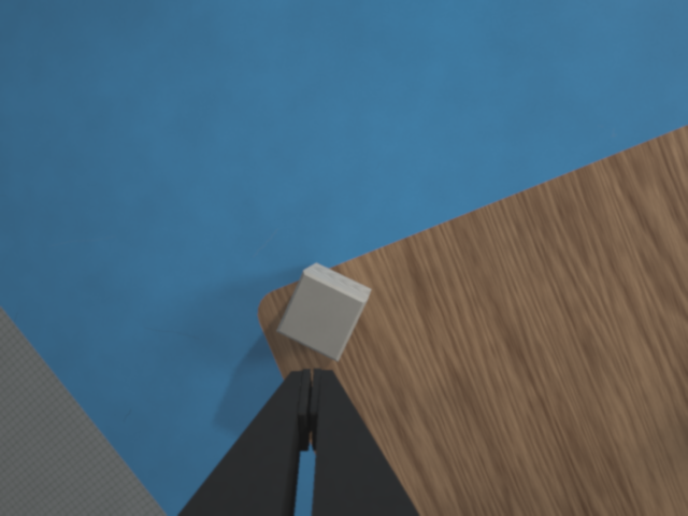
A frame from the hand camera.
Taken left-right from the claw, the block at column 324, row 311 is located 2 millimetres right.
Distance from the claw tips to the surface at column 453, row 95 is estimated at 140 millimetres.
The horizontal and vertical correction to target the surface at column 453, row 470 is 65 millimetres right and 87 millimetres down.
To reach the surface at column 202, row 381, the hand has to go left.
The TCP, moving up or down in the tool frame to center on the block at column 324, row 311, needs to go 2 millimetres up.
